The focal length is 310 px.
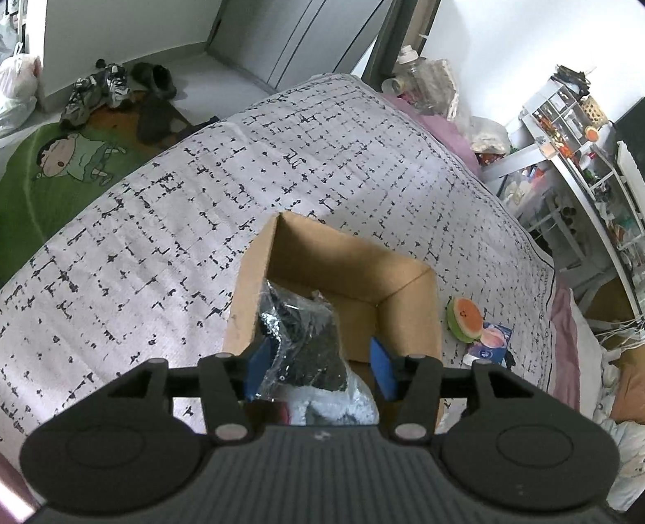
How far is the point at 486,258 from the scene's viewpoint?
513mm

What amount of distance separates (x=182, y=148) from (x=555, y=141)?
1018 millimetres

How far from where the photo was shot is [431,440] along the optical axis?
0.056 m

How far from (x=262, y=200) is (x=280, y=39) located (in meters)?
1.206

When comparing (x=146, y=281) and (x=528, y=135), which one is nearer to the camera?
(x=146, y=281)

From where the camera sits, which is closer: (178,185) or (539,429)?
(539,429)

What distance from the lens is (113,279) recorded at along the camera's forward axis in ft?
0.723

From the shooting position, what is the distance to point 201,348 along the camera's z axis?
0.244 meters

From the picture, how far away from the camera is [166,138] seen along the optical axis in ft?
2.887

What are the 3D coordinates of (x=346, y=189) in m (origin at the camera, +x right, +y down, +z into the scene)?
(0.034, -0.102, 0.425)

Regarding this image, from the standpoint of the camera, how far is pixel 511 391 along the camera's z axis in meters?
0.073

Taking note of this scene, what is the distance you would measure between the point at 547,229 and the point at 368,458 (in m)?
1.467

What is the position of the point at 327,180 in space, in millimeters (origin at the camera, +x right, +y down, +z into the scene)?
(7, -113, 417)

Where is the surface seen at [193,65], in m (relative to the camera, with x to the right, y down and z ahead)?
(-0.614, -0.941, 1.150)

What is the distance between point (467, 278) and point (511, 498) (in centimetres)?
45.2

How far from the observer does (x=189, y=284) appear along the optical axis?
0.859 ft

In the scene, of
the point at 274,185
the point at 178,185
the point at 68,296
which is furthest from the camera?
the point at 274,185

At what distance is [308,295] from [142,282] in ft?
0.532

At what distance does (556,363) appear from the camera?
1.654ft

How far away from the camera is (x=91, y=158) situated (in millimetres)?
713

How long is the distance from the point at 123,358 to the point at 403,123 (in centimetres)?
65.8

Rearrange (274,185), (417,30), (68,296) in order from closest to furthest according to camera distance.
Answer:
1. (68,296)
2. (274,185)
3. (417,30)
